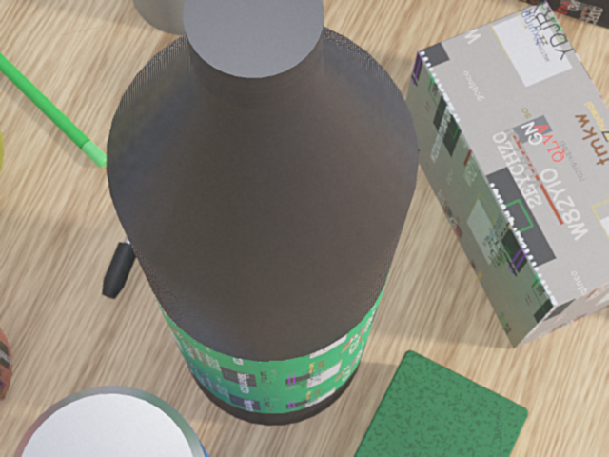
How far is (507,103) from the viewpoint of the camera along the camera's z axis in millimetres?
474

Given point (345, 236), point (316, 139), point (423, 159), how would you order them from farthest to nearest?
point (423, 159), point (345, 236), point (316, 139)

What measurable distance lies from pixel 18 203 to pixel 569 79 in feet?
0.901

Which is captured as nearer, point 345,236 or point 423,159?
point 345,236

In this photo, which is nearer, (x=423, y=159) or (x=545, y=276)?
(x=545, y=276)

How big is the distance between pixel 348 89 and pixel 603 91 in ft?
1.108

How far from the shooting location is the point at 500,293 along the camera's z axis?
509mm

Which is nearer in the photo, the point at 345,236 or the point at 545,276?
the point at 345,236

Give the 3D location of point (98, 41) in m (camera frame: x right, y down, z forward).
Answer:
(-0.109, -0.099, 0.574)

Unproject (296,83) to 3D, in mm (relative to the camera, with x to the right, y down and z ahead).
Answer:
(-2, -31, 235)

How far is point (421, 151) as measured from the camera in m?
0.541

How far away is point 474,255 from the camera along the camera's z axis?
0.524 metres

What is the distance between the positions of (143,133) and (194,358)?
5.97 inches

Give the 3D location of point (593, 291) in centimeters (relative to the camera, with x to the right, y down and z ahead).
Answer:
(12.1, 2.7, 45.3)

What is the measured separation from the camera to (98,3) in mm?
581

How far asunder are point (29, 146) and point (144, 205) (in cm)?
28.9

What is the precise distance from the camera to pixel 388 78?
308mm

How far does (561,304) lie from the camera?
0.447 metres

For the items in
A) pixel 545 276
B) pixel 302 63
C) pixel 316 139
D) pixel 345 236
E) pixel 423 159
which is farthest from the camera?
pixel 423 159

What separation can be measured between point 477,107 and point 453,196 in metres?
0.059

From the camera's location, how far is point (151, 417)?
15.86 inches

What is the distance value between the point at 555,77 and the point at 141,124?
254 mm

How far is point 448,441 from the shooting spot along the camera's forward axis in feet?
1.556
